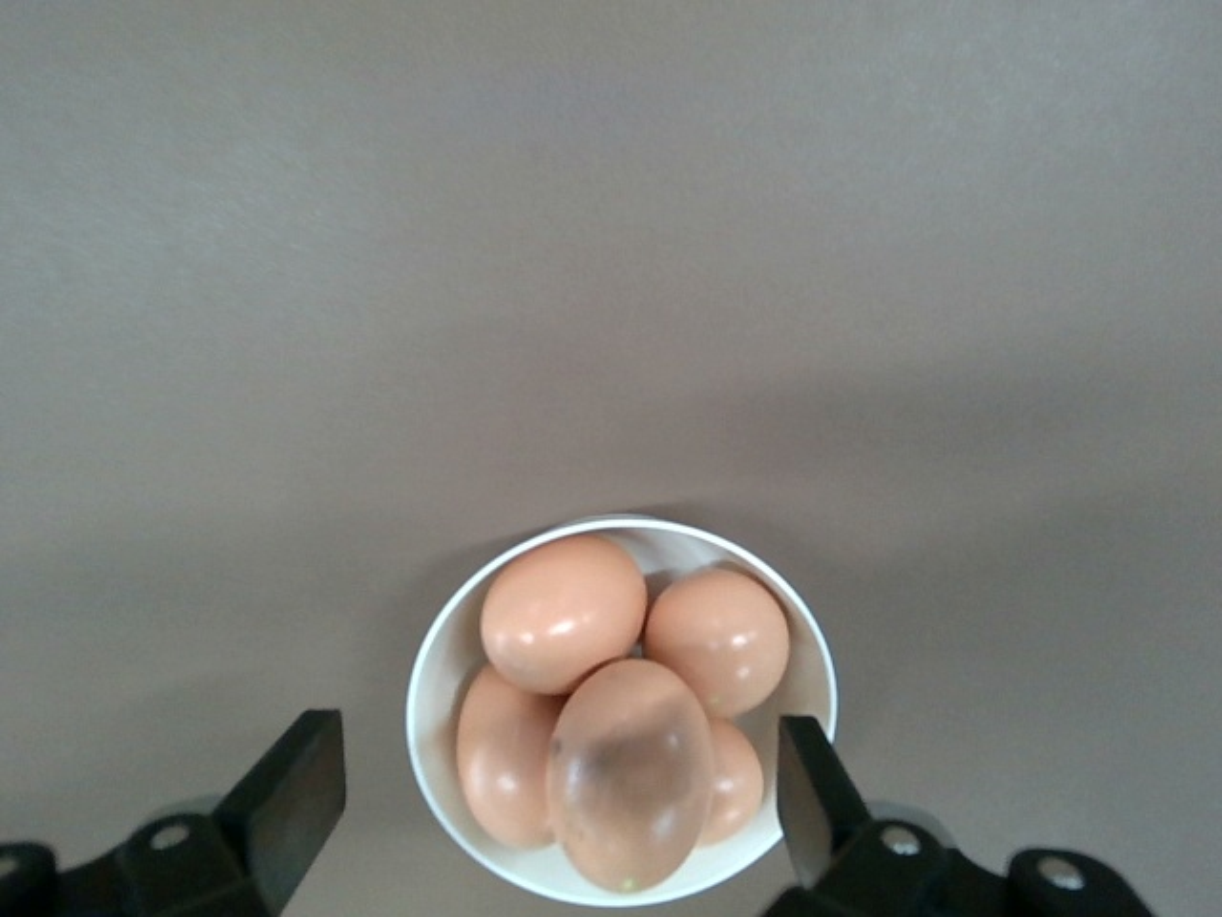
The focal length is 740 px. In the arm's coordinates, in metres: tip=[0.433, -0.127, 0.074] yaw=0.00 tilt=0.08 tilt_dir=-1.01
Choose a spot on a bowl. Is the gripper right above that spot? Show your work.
Bowl: pixel (669, 549)
Going straight down, the gripper lands at: (568, 666)
Error right in the picture ≈ 0.031 m
Error up in the picture ≈ 0.021 m
Picture right, in the arm's axes = (cos(yaw), sin(yaw)) = (cos(0.00), sin(0.00)) = (1.000, 0.000)
Picture up, in the arm's axes = (-sin(yaw), cos(yaw)) = (0.000, 1.000)
Move = error right · picture right + error up · picture up = 0.031 · (1.000, 0.000) + 0.021 · (0.000, 1.000) = (0.031, 0.021) m
Goal = tip + move = (0.433, -0.127) + (0.031, 0.021) = (0.464, -0.106) m
Length of the move = √(0.031² + 0.021²) = 0.037 m
Lined up (within 0.02 m)? 0.037 ≥ 0.02, so no
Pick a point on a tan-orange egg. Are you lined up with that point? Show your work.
Tan-orange egg: pixel (715, 629)
Going straight down, the gripper lands at: (568, 666)
Error right in the picture ≈ 0.040 m
Error up in the picture ≈ 0.006 m
Picture right, in the arm's axes = (cos(yaw), sin(yaw)) = (cos(0.00), sin(0.00)) = (1.000, 0.000)
Picture up, in the arm's axes = (-sin(yaw), cos(yaw)) = (0.000, 1.000)
Move = error right · picture right + error up · picture up = 0.040 · (1.000, 0.000) + 0.006 · (0.000, 1.000) = (0.040, 0.006) m
Goal = tip + move = (0.433, -0.127) + (0.040, 0.006) = (0.473, -0.121) m
Length of the move = √(0.040² + 0.006²) = 0.040 m
Lined up (within 0.02 m)? 0.040 ≥ 0.02, so no
